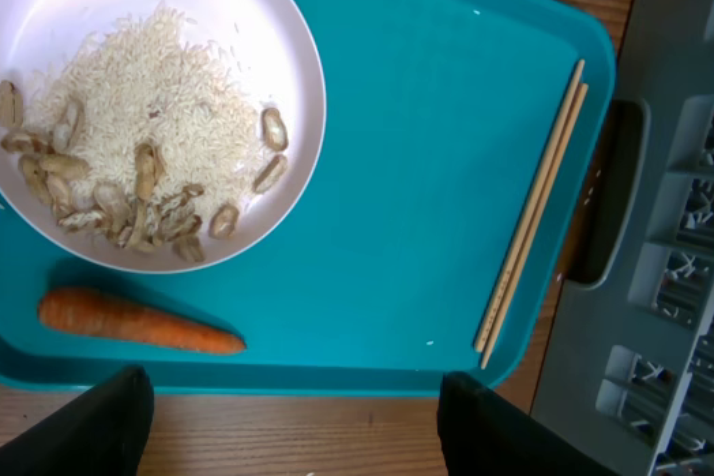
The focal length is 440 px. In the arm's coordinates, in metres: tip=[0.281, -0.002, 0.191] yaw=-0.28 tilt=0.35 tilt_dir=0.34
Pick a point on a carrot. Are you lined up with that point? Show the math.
Carrot: at (79, 311)
Going straight down, the gripper lands at: (206, 212)
Offset right in the picture ≈ -0.074 m
Offset up in the picture ≈ -0.049 m
Picture right, in the arm's axes = (cos(yaw), sin(yaw)) = (cos(-0.28), sin(-0.28)) = (0.961, -0.276)
Picture up, in the arm's axes = (-sin(yaw), cos(yaw)) = (0.276, 0.961)
Move = offset right × picture right + offset up × picture up = -0.074 × (0.961, -0.276) + (-0.049) × (0.276, 0.961) = (-0.085, -0.027) m
Target = tip + move = (0.281, -0.002) + (-0.085, -0.027) = (0.196, -0.029) m
Distance to move = √((-0.085)² + (-0.027)²) = 0.089 m
Lined up (within 0.02 m)? 0.089 ≥ 0.02, so no
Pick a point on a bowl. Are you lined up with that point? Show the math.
Bowl: at (33, 21)
Going straight down, the gripper lands at: (206, 212)
Offset right in the picture ≈ -0.084 m
Offset up in the picture ≈ 0.103 m
Picture right, in the arm's axes = (cos(yaw), sin(yaw)) = (cos(-0.28), sin(-0.28)) = (0.961, -0.276)
Picture up, in the arm's axes = (-sin(yaw), cos(yaw)) = (0.276, 0.961)
Move = offset right × picture right + offset up × picture up = -0.084 × (0.961, -0.276) + 0.103 × (0.276, 0.961) = (-0.052, 0.122) m
Target = tip + move = (0.281, -0.002) + (-0.052, 0.122) = (0.229, 0.120) m
Distance to move = √((-0.052)² + 0.122²) = 0.133 m
Lined up (within 0.02 m)? 0.133 ≥ 0.02, so no
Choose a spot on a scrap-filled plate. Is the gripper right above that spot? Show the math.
Scrap-filled plate: at (154, 72)
Going straight down, the gripper lands at: (206, 212)
Offset right in the picture ≈ -0.026 m
Offset up in the picture ≈ 0.080 m
Picture right, in the arm's axes = (cos(yaw), sin(yaw)) = (cos(-0.28), sin(-0.28)) = (0.961, -0.276)
Picture up, in the arm's axes = (-sin(yaw), cos(yaw)) = (0.276, 0.961)
Move = offset right × picture right + offset up × picture up = -0.026 × (0.961, -0.276) + 0.080 × (0.276, 0.961) = (-0.003, 0.084) m
Target = tip + move = (0.281, -0.002) + (-0.003, 0.084) = (0.278, 0.082) m
Distance to move = √((-0.003)² + 0.084²) = 0.084 m
Lined up (within 0.02 m)? 0.084 ≥ 0.02, so no
